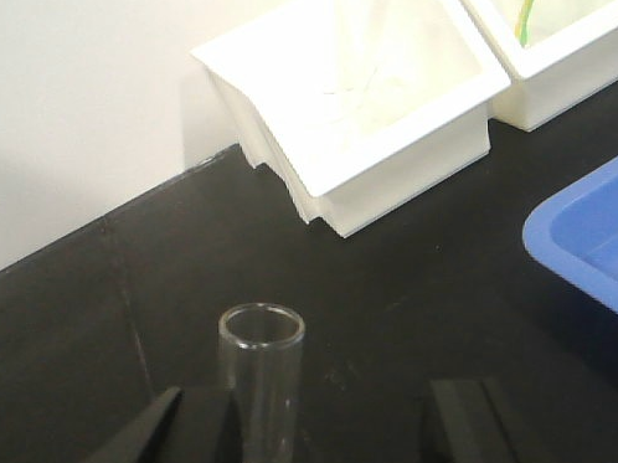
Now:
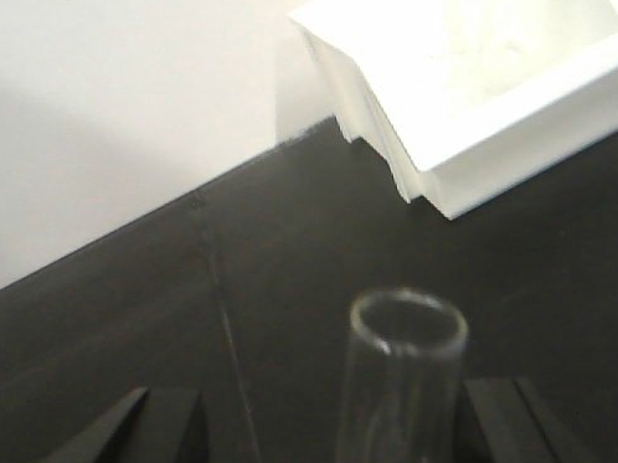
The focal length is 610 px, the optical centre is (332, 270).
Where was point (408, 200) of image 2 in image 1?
[307, 221]
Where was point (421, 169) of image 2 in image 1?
[313, 195]
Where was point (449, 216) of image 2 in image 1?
[343, 235]
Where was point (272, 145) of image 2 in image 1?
[180, 172]
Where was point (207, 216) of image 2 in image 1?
[117, 242]
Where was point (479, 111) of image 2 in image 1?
[362, 142]
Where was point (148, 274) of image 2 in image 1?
[58, 301]
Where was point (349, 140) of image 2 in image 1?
[253, 166]
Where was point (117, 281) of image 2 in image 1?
[26, 309]
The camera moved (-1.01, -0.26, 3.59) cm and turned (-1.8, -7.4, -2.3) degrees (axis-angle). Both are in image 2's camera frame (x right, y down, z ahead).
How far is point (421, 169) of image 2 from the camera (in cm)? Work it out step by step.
Match in image 1: (313, 195)
Lens distortion: small
Without the rotation = (313, 195) rotated by (1.8, 7.4, 2.3) degrees = (396, 176)
Disparity in x = 396 - 421 = -25 px
Pixels from centre = 396 - 332 = 64 px
Depth = (focal length * move right - pixels from centre * move ahead) / disparity = (610 * (-1.01) - 64 * 3.59) / (-25) = (-616.1 - 229.76) / (-25) = -845.86 / (-25) = 33.8 cm
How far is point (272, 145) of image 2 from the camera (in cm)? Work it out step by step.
Match in image 1: (180, 172)
Lens distortion: small
Without the rotation = (180, 172) rotated by (1.8, 7.4, 2.3) degrees = (265, 150)
Disparity in x = 265 - 272 = -7 px, too small to triangulate
Depth by eye ≈ 61.8 cm
